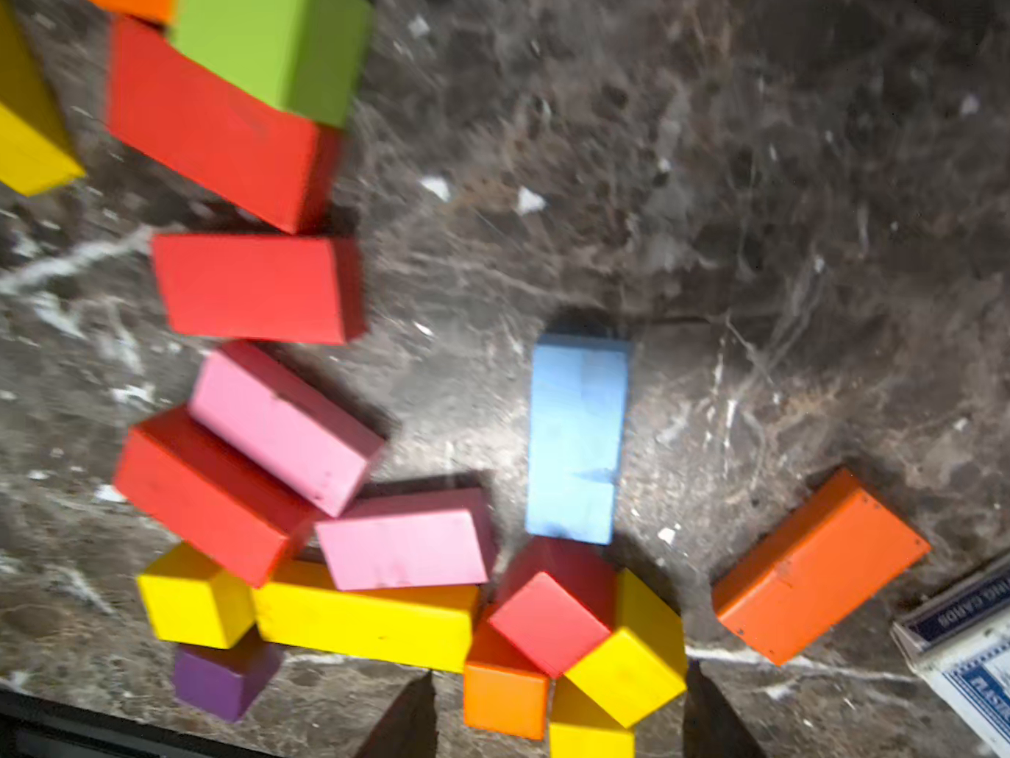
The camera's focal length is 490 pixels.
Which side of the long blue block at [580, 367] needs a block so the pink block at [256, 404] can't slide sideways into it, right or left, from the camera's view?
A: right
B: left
B
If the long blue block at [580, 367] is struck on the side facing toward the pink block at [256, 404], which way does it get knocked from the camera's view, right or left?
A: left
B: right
B
